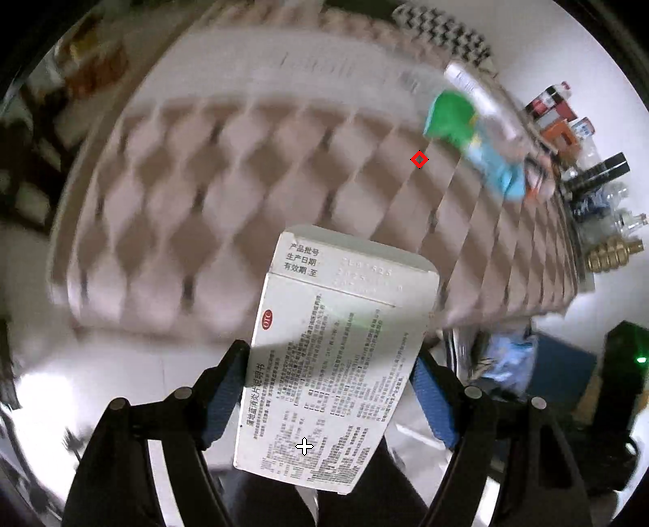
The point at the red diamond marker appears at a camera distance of 0.26 meters.
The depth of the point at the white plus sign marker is 0.10 meters.
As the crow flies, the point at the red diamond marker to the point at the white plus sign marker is 0.30 meters.
